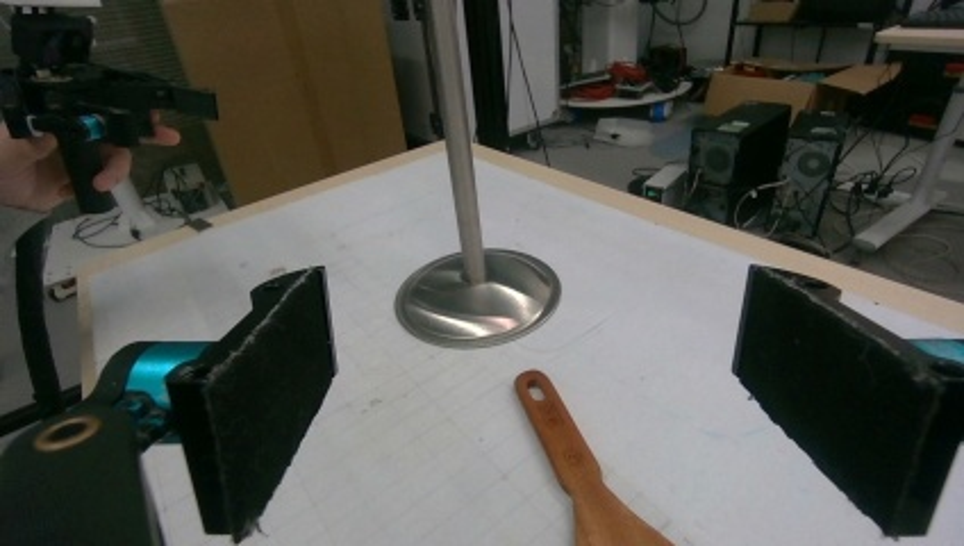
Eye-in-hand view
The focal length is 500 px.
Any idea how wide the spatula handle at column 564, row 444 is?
24 mm
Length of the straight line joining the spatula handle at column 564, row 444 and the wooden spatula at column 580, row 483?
26 mm
